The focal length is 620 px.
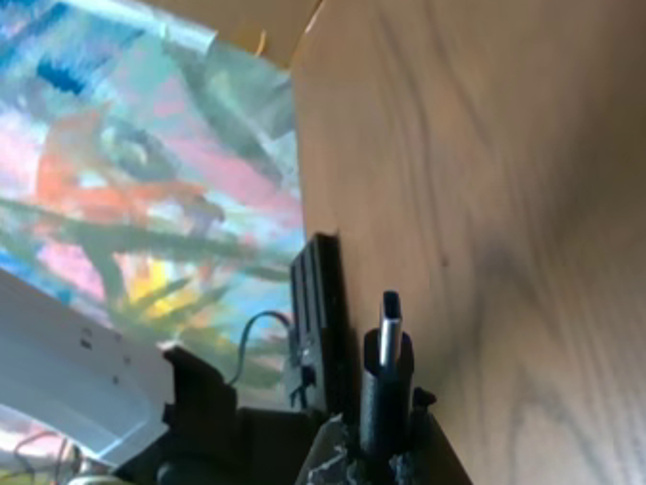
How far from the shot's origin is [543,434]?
31.6cm

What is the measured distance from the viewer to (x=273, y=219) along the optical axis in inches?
44.33

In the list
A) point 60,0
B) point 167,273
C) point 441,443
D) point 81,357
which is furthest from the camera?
point 167,273

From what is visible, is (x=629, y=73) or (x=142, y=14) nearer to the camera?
(x=629, y=73)

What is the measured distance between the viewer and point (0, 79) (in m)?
0.87

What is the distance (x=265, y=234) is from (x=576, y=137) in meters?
0.85

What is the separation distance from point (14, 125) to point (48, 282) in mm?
392

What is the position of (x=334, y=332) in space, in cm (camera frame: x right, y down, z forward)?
(1.1, 7.6, 52.9)

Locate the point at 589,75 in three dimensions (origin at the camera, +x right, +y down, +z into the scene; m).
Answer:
(0.152, -0.095, 0.344)

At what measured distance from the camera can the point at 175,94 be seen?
2.968 ft

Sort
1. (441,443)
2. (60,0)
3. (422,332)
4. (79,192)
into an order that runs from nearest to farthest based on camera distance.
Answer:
(441,443) → (422,332) → (60,0) → (79,192)

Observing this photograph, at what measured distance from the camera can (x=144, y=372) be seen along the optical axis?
1.253 ft

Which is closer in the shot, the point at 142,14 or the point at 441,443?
the point at 441,443

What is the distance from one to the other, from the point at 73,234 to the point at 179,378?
804mm

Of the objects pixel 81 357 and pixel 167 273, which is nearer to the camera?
pixel 81 357

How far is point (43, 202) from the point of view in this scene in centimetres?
105.7

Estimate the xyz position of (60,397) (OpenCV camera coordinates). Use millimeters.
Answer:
(-141, 84, 345)

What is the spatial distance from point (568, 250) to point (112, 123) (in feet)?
2.54

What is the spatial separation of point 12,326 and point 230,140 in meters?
0.69

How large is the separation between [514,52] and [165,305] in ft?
3.42

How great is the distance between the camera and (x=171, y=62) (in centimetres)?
86.2

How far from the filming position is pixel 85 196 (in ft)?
3.46

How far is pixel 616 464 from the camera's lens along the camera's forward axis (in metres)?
0.28
